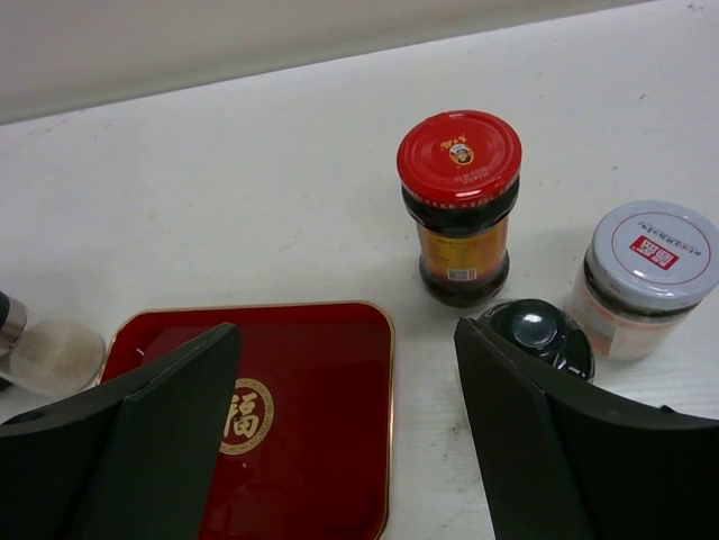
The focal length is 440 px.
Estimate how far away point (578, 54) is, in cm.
44.5
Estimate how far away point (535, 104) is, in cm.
42.3
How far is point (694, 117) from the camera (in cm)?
37.5
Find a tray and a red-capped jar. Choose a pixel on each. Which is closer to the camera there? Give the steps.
Tray: pixel (303, 467), depth: about 30.0 cm
Red-capped jar: pixel (461, 158), depth: about 23.4 cm
Compare the depths: 23.4 < 30.0
Closer to the camera: red-capped jar
